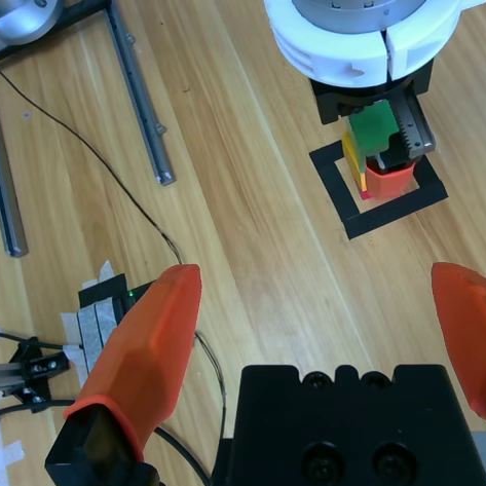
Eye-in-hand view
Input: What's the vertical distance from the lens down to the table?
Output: 37.8 cm
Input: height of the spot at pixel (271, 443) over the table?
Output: 30.6 cm
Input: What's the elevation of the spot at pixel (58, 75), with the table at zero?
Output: 0.0 cm
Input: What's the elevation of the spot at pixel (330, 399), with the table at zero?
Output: 29.8 cm
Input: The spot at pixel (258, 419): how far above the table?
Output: 30.4 cm
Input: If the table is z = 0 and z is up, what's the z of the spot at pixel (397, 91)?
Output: 17.9 cm
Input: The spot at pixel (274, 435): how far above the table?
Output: 30.5 cm
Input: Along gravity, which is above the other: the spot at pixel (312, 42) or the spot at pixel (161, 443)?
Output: The spot at pixel (312, 42)
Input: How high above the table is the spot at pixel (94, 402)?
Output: 29.9 cm
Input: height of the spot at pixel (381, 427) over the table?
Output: 30.1 cm
